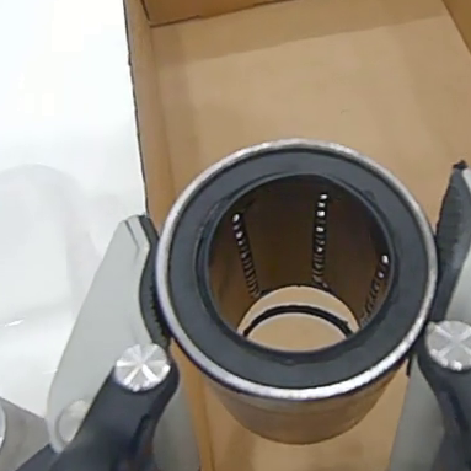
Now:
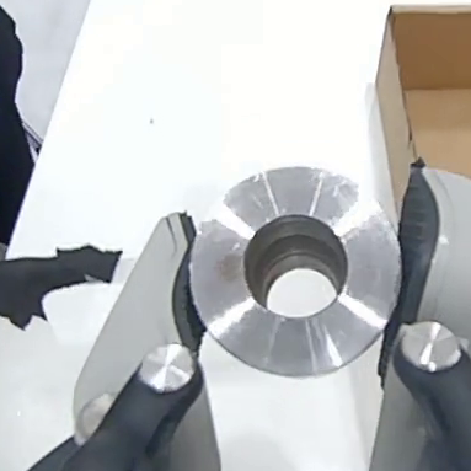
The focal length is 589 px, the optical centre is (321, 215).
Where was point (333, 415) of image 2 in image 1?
hidden
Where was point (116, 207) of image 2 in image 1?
out of view
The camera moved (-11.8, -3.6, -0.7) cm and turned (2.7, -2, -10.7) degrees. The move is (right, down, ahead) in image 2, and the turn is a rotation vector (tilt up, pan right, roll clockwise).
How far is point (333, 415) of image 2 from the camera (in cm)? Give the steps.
Same point in image 1: hidden, so can't triangulate
Depth by eye ≈ 29.3 cm
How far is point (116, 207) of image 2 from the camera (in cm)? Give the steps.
Same point in image 1: out of view, so can't triangulate
Depth by eye ≈ 35.3 cm
